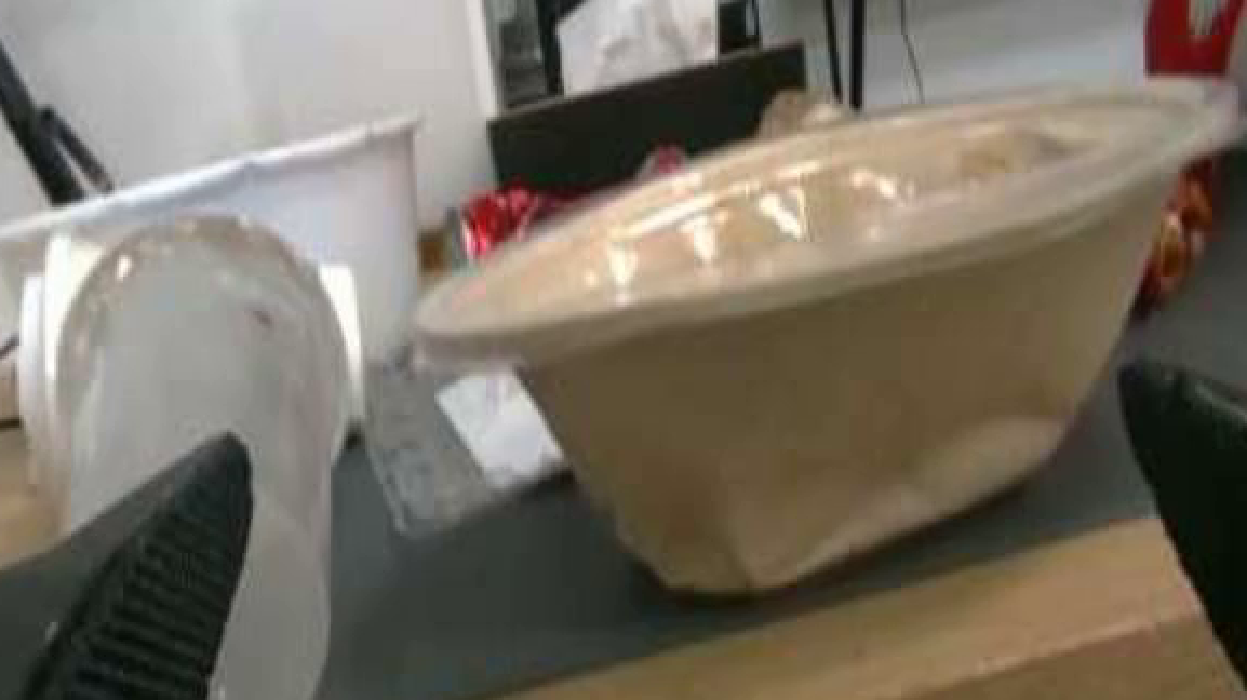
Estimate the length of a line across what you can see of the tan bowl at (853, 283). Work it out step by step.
Physical size ~ 11.3 cm
Opposite edges: (792, 137), (950, 514)
Apparent size = sqrt((950 - 792)**2 + (514 - 137)**2) = 409 px
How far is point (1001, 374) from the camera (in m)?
0.24
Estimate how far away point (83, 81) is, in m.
0.80
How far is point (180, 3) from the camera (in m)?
0.80
